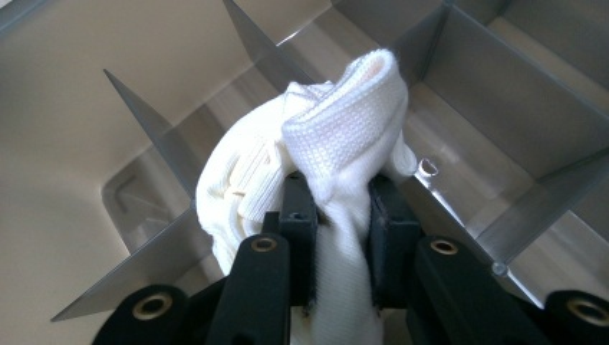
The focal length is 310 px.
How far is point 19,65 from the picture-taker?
10.6cm

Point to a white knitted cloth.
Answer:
(316, 143)

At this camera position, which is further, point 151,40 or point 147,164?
point 147,164

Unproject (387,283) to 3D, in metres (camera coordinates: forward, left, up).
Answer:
(0.076, -0.020, -0.027)

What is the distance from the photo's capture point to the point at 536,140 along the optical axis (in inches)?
4.90

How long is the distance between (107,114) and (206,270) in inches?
3.35

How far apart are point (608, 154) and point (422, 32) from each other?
7.4 cm

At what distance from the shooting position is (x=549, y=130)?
0.381ft

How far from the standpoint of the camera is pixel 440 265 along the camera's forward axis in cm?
6.2

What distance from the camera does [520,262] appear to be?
132mm

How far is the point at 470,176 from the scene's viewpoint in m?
0.144

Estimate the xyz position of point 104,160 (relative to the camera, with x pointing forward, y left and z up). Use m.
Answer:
(0.158, 0.102, 0.007)

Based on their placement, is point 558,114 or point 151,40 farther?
point 151,40

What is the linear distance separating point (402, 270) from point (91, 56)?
13.3cm

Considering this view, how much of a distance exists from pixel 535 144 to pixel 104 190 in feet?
0.680

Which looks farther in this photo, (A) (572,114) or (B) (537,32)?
(B) (537,32)

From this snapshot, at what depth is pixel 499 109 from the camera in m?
0.131

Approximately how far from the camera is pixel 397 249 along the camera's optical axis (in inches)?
2.87
